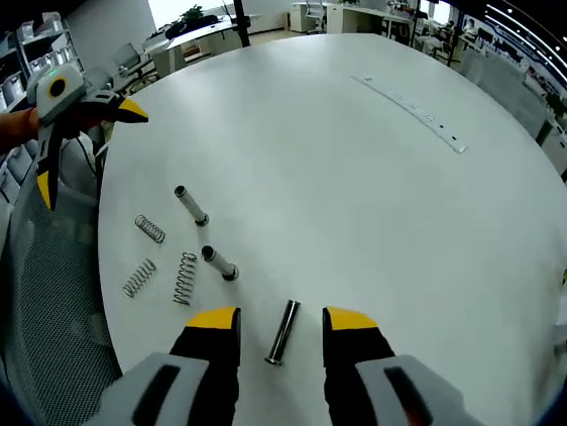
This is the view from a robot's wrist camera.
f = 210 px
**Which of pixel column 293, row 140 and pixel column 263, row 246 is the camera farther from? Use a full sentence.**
When pixel column 293, row 140 and pixel column 263, row 246 are compared by camera distance, the farther is pixel column 293, row 140.

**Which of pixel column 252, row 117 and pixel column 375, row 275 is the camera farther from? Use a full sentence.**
When pixel column 252, row 117 and pixel column 375, row 275 are compared by camera distance, the farther is pixel column 252, row 117.

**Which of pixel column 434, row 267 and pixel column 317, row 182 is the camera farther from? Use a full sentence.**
When pixel column 434, row 267 and pixel column 317, row 182 are compared by camera distance, the farther is pixel column 317, row 182.

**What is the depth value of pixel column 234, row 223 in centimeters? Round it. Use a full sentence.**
From where the picture was taken, pixel column 234, row 223 is about 23 cm away.

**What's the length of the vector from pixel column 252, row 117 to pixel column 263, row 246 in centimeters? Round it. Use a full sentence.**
A straight line from pixel column 252, row 117 to pixel column 263, row 246 would be 23 cm long.

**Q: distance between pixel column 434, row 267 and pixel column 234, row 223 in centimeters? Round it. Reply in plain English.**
Straight-line distance, pixel column 434, row 267 to pixel column 234, row 223: 22 cm.

